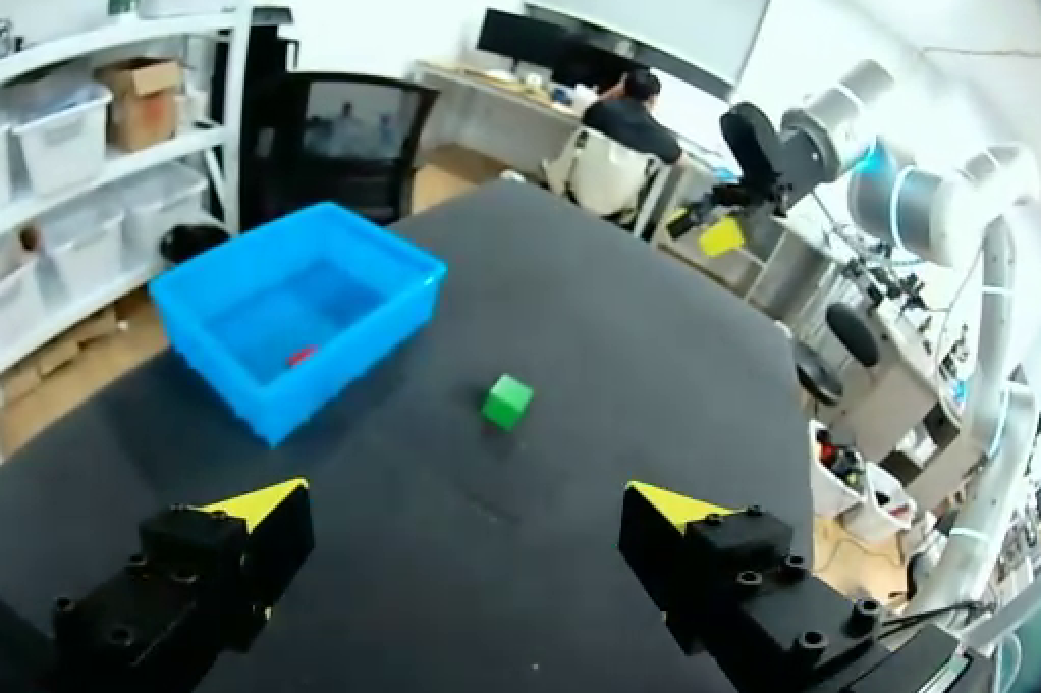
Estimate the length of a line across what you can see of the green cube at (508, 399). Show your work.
Actual size ≈ 4.3 cm
Endpoints: (496, 424), (517, 381)
Apparent size = √((517 - 496)² + (424 - 381)²) = 48 px
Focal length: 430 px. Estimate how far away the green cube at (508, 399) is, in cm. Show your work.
Distance = focal length × actual size / apparent size = 430 × 4.3 / 48 = 38.5 cm
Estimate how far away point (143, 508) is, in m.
0.219
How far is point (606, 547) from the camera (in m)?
0.300
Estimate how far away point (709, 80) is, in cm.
239.0
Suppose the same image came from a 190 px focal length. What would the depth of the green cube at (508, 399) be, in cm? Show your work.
Distance = focal length × actual size / apparent size = 190 × 4.3 / 48 = 17.0 cm
